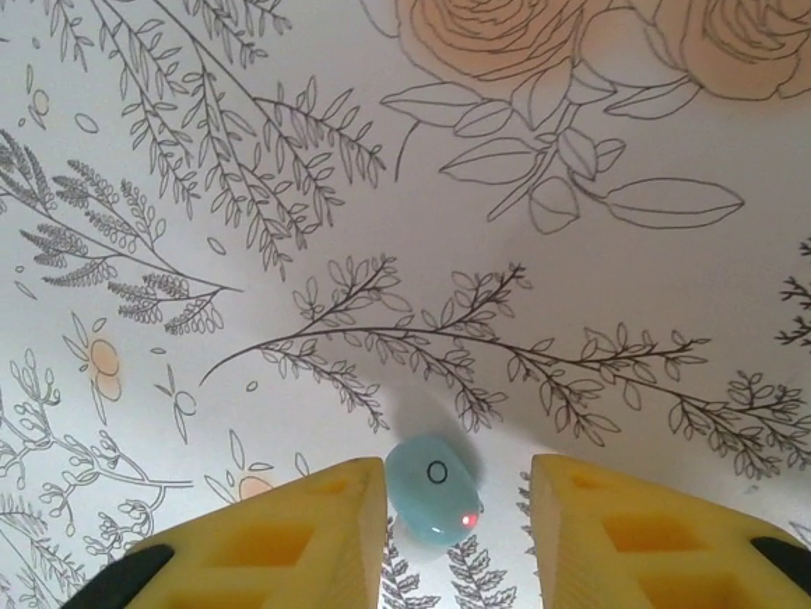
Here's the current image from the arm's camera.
**How far is the small turquoise plastic earbud from me, looking through this camera?**
approximately 10.5 cm

**How wide does the small turquoise plastic earbud measure?**
approximately 1.6 cm

